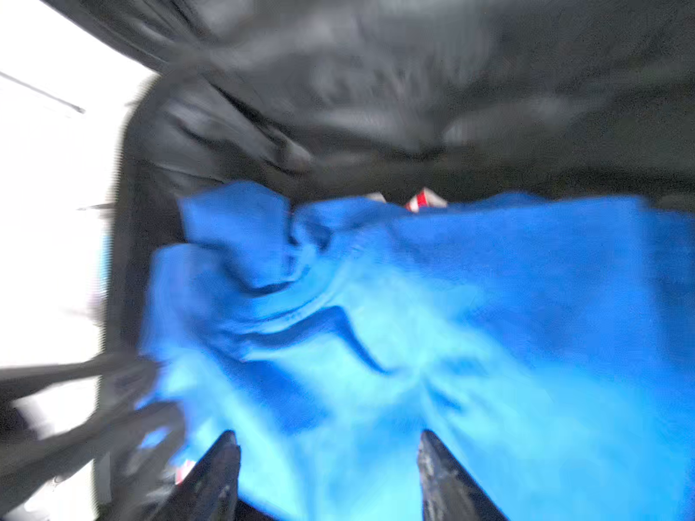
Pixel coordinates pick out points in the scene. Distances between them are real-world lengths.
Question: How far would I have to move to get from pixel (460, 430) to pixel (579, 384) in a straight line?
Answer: 2.0 inches.

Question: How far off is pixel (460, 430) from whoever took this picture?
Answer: 5.5 inches.

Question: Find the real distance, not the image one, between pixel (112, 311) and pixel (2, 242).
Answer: 19.3 inches.

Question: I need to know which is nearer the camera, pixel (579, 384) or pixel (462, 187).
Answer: Pixel (579, 384).

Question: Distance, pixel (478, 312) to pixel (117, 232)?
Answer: 9.1 inches.

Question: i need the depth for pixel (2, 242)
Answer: 17.4 inches.

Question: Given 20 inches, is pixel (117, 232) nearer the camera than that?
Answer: Yes.

